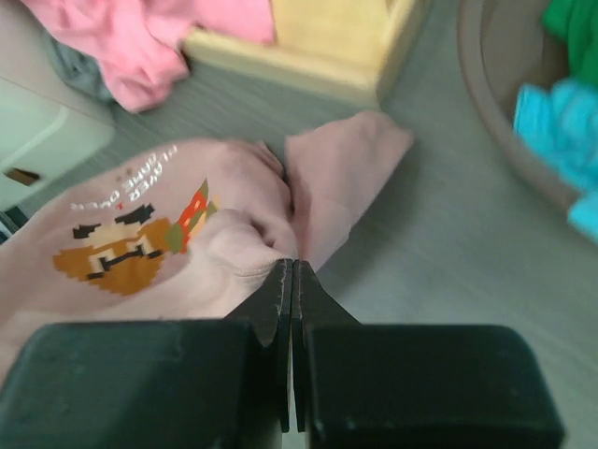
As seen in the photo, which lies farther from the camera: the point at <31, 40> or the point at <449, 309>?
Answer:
The point at <31, 40> is farther.
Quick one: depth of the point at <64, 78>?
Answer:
Its depth is about 18.1in.
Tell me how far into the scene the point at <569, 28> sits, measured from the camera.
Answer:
The depth is 11.7in.
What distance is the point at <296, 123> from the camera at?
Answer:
The camera is 16.4in from the point at <296, 123>.
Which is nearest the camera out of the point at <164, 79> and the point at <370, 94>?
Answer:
The point at <370, 94> is closer.
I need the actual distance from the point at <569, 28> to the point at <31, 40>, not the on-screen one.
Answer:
Just about 22.3in.
